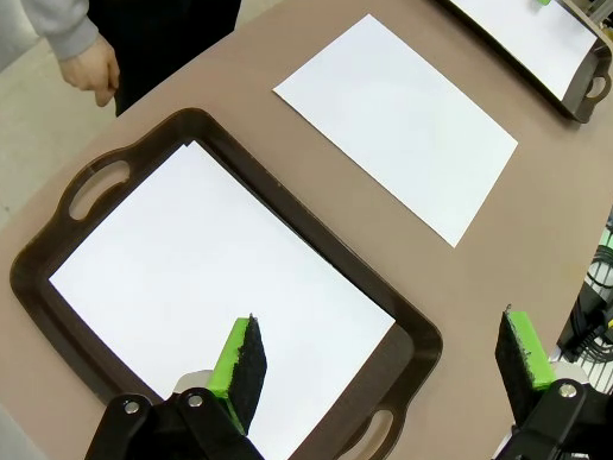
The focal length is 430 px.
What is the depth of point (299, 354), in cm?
40.6
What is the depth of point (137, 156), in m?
0.407
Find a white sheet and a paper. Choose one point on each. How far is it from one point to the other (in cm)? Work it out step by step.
White sheet: at (543, 36), depth: about 73.4 cm
Paper: at (374, 98), depth: about 55.2 cm
Difference across the image: about 36.7 cm
Depth difference = 73.4 - 55.2 = 18.2 cm
Distance = sqrt(difference across the image^2 + depth difference^2) = sqrt(36.7^2 + 18.2^2) = 41.0 cm
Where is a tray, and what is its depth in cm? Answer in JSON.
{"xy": [400, 363], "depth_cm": 43.8}
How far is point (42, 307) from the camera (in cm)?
32.7
